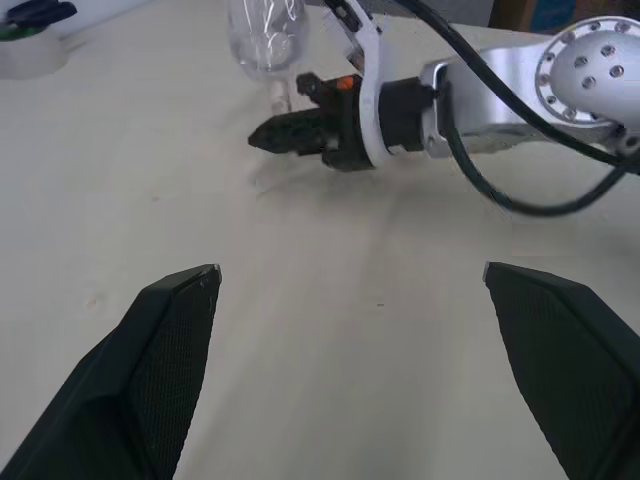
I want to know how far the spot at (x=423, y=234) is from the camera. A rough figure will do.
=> The depth is 12 inches.
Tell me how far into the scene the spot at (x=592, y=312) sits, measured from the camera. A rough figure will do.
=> Roughly 3 inches from the viewpoint.
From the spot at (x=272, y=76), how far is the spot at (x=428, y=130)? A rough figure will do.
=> Best guess: 5 inches.
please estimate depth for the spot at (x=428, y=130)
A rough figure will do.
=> Looks like 10 inches.
